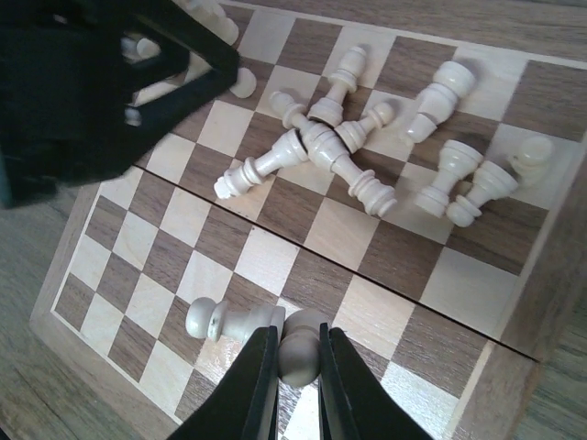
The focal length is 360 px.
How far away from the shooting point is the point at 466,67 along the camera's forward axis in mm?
165

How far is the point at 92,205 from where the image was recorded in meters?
0.25

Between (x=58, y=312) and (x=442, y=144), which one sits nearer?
(x=442, y=144)

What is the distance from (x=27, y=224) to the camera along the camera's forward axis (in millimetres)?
317

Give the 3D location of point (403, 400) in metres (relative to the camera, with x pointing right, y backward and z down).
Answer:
(0.049, -0.156, 0.079)

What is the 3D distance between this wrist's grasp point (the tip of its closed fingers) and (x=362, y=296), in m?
0.08

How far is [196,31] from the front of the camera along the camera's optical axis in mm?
135

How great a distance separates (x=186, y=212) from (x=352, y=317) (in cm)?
11.6

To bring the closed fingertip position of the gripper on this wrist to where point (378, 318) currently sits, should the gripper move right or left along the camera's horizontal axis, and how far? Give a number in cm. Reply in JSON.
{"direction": "right", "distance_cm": 3.8}

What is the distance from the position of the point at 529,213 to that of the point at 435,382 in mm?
82

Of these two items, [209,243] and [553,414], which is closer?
[553,414]

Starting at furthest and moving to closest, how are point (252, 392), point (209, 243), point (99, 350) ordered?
point (99, 350) → point (209, 243) → point (252, 392)

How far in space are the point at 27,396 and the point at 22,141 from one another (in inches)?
11.71

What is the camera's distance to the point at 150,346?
8.46 inches

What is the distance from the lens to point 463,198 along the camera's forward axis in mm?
149

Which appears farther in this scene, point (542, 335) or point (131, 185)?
point (131, 185)

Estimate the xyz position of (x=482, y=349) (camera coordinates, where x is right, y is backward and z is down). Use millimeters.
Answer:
(79, -147, 54)

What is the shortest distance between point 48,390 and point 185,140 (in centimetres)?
22.9

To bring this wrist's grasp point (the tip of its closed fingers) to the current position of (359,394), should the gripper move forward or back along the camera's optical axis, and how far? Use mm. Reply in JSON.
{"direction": "back", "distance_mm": 35}

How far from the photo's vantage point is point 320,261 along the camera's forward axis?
179mm

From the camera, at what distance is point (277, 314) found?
0.341 feet

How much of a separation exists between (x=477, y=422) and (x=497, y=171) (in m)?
0.10

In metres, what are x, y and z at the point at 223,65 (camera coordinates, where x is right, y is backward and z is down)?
(-0.030, -0.154, -0.067)

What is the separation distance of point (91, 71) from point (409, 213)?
0.14 meters

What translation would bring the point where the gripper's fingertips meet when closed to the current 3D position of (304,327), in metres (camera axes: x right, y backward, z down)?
(0.002, -0.002, -0.005)

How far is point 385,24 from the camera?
0.604ft

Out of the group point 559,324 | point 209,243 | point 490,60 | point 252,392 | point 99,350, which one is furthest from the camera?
point 99,350
